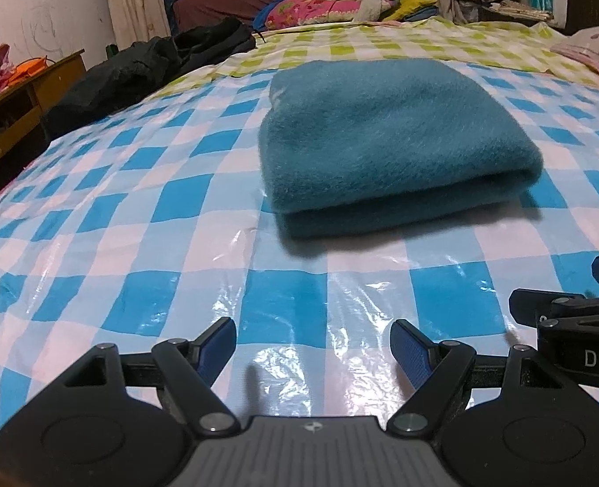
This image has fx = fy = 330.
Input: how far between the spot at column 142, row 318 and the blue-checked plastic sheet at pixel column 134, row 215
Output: 12.8 centimetres
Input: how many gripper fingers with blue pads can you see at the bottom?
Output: there are two gripper fingers with blue pads.
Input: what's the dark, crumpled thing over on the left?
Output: a black garment, maybe a jacket
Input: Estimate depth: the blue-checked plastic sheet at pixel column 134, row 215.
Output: 29.7 centimetres
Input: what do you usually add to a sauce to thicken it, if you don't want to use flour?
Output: cornstarch mixed with cold water
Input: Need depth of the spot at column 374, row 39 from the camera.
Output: 77.9 centimetres
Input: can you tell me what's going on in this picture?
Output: a folded teal cloth sits on a shiny blue and white checked sheet in front of a robot gripper, with clothes and other fabrics in the background.
